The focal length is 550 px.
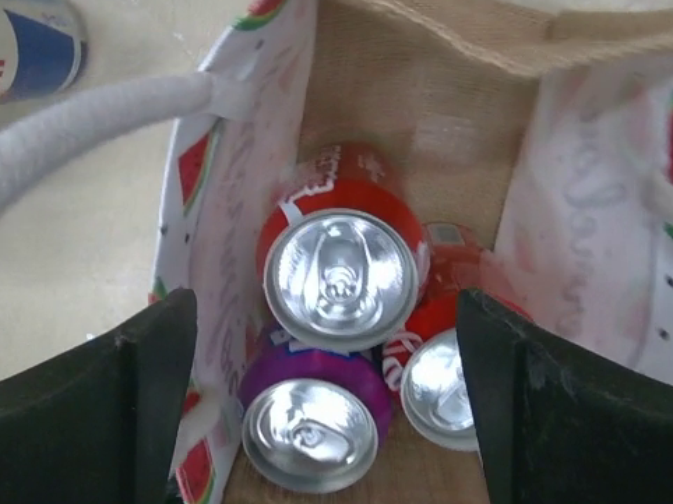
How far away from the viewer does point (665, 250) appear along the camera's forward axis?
171 millimetres

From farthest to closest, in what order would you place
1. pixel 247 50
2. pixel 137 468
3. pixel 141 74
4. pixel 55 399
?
pixel 141 74, pixel 247 50, pixel 137 468, pixel 55 399

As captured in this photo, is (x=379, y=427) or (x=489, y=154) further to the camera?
(x=489, y=154)

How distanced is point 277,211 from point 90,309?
7.51 inches

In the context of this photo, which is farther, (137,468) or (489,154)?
(489,154)

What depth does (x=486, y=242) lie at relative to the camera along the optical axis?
0.306 m

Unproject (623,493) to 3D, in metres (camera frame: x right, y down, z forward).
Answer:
(0.034, 0.029, 0.066)

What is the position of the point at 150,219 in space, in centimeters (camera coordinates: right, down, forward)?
(-10.6, -1.8, 31.1)

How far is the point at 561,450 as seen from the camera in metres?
0.083

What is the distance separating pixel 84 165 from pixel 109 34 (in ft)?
0.238

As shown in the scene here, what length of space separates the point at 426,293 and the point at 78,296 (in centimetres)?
22.3

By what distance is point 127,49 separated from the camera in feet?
0.914

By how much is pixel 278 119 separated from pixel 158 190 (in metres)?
0.098

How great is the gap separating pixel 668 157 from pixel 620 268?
50 mm

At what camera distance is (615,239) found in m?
0.199

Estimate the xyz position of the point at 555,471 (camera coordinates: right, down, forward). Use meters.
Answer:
(0.034, 0.034, 0.086)

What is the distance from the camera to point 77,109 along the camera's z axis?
0.324ft

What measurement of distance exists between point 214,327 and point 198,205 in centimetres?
5.2

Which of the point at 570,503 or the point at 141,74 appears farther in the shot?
the point at 141,74

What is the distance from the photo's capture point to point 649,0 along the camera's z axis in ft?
0.861

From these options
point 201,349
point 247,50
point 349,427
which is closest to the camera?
point 247,50

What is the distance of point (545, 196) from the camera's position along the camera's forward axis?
0.813 ft

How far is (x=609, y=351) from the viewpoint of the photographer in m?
0.207
